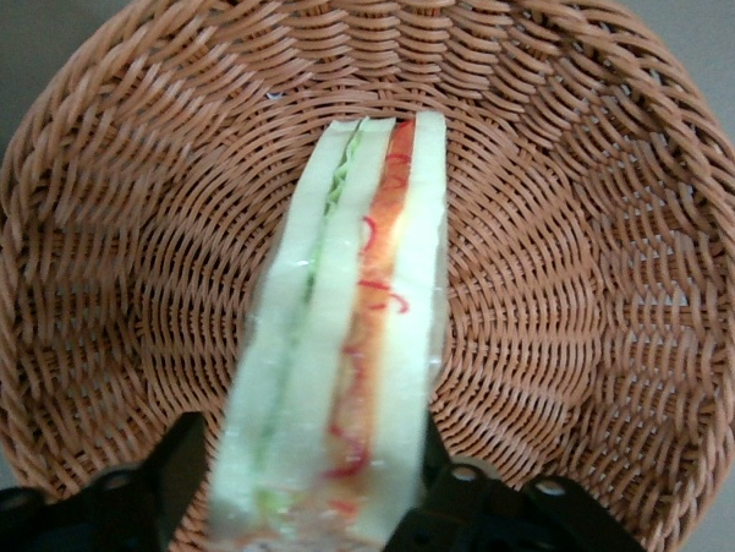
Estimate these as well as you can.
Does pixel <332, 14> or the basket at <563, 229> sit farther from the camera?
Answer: the basket at <563, 229>
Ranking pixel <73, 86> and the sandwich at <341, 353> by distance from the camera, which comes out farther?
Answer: pixel <73, 86>
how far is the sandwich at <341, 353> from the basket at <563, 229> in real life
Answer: approximately 12.5 centimeters
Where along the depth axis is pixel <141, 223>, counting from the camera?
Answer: approximately 20.5 centimeters
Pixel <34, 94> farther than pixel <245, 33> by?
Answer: approximately 4.1 centimeters
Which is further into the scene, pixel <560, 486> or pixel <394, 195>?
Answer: pixel <394, 195>
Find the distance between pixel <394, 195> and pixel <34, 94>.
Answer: approximately 17.5 centimeters
